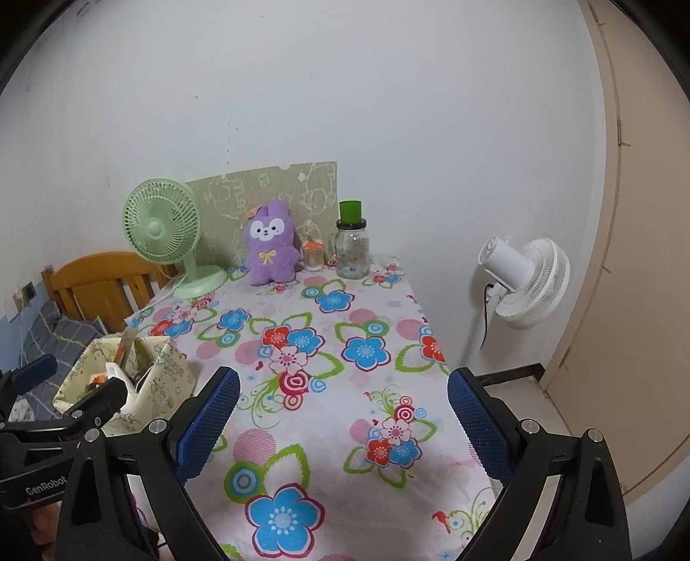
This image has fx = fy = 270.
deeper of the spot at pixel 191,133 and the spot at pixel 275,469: spot at pixel 191,133
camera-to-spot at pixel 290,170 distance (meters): 0.650
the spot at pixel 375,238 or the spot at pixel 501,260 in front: spot at pixel 501,260
